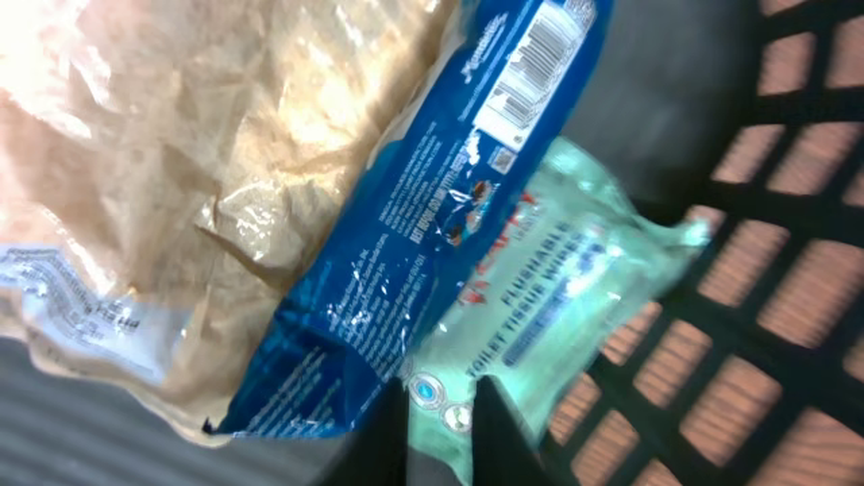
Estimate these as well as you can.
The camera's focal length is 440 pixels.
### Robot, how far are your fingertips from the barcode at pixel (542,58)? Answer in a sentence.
The straight-line distance between the gripper tips and the barcode at pixel (542,58) is 9.6 cm.

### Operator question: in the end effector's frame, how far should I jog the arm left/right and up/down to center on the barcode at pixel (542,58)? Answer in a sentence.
Aligning the claw with the barcode at pixel (542,58) in the end effector's frame takes 3.1 cm right and 6.5 cm up.

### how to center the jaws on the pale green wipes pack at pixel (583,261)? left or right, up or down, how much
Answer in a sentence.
Getting the TCP in line with the pale green wipes pack at pixel (583,261) takes 5.0 cm right and 0.4 cm up.

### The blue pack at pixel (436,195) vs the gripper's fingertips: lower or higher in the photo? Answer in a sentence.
In the photo, the blue pack at pixel (436,195) appears higher than the gripper's fingertips.

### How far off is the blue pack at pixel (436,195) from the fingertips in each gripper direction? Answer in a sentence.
The arm brings its fingertips to the blue pack at pixel (436,195) by translating the gripper 0.2 cm right, 2.8 cm up and 5.1 cm forward.

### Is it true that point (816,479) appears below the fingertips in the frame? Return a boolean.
True.

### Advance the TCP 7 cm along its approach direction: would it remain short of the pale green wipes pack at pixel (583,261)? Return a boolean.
false

